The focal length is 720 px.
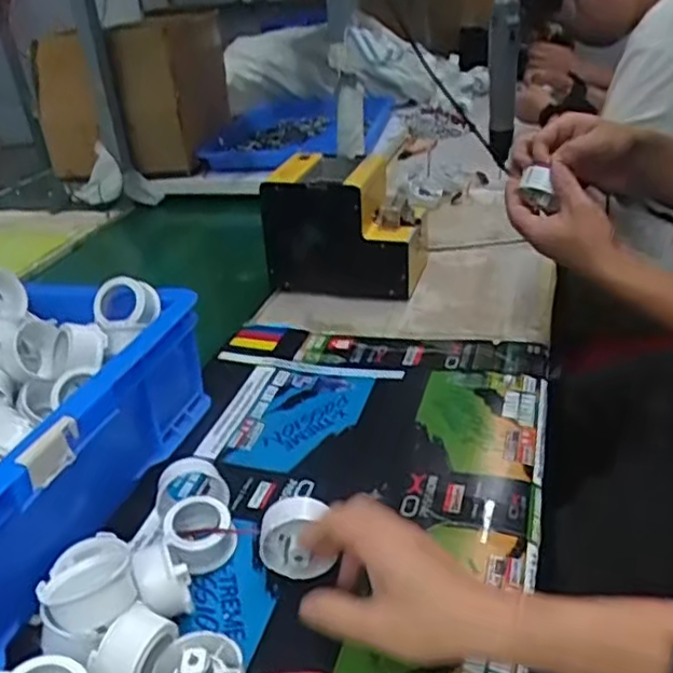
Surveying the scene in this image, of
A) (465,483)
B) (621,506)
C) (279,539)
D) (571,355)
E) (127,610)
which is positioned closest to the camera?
(127,610)

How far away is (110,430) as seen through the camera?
0.59 metres

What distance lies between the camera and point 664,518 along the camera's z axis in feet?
2.37

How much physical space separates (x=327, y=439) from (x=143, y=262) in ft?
2.68

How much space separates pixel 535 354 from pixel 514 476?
7.43 inches

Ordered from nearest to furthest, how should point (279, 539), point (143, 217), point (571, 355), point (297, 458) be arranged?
point (279, 539), point (297, 458), point (571, 355), point (143, 217)

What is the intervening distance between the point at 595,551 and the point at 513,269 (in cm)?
36.3

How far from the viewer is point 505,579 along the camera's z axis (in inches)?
19.10

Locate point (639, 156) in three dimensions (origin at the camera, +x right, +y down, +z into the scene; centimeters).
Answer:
(32.5, -19.3, 77.4)

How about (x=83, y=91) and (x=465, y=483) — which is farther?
(x=83, y=91)

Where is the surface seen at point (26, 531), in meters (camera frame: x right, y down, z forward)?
(-0.236, 0.148, 0.549)

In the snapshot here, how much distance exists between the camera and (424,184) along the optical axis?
1.16 meters

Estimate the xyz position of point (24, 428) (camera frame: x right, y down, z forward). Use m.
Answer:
(-0.216, 0.064, 0.498)

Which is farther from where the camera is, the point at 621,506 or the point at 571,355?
the point at 571,355

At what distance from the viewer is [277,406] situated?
695 millimetres

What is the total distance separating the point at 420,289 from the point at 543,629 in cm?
54.8

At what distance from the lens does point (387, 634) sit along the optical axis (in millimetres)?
401

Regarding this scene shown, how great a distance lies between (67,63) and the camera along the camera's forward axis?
3.997ft

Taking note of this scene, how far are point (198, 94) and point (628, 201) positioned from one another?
78.4cm

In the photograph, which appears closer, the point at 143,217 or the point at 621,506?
the point at 621,506

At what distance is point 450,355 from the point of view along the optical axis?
29.40 inches

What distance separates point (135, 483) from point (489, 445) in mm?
298

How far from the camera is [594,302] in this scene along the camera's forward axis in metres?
1.07
